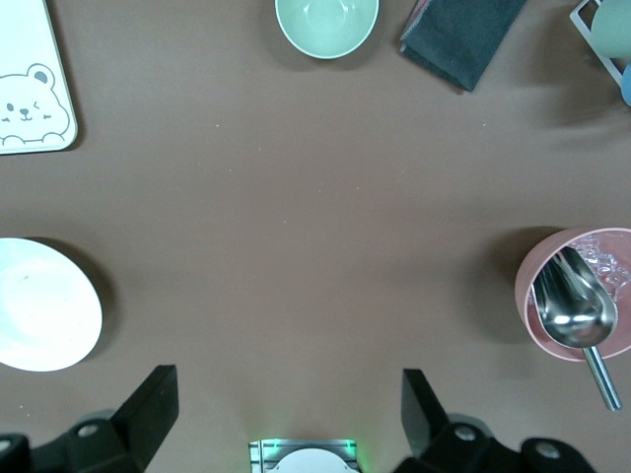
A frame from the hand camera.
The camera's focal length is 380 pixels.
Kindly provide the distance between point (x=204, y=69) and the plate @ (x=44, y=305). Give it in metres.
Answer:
0.445m
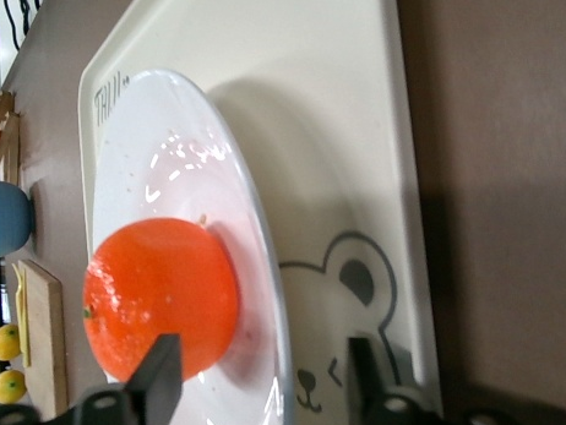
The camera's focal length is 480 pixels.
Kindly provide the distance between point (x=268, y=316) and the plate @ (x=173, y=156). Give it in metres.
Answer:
0.101m
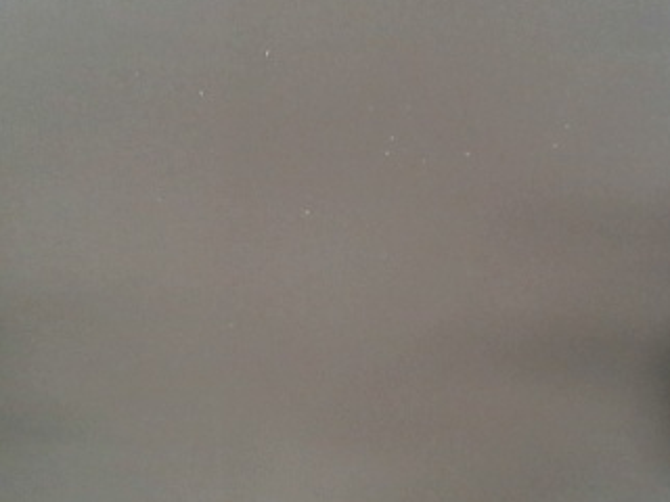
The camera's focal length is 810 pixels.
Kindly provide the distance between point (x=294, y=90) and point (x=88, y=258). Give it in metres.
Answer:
0.192m
